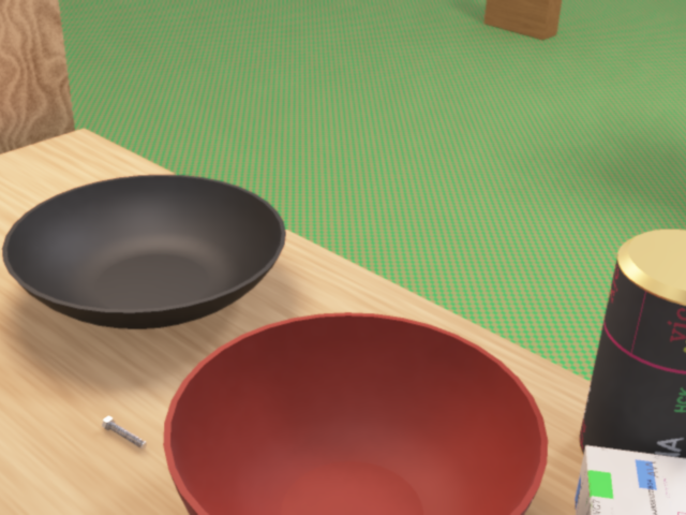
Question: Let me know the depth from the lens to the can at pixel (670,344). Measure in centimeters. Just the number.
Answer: 41.3

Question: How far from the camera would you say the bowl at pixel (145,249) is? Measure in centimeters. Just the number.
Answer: 64.8

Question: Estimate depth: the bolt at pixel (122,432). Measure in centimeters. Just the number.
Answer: 48.7

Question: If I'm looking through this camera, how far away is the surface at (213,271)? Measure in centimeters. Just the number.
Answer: 62.5

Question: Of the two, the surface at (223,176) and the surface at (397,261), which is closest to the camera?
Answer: surface at (397,261)

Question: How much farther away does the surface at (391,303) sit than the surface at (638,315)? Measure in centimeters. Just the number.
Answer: 18.9

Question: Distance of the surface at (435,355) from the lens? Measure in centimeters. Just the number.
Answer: 47.9

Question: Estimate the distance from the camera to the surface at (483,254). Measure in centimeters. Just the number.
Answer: 189.6

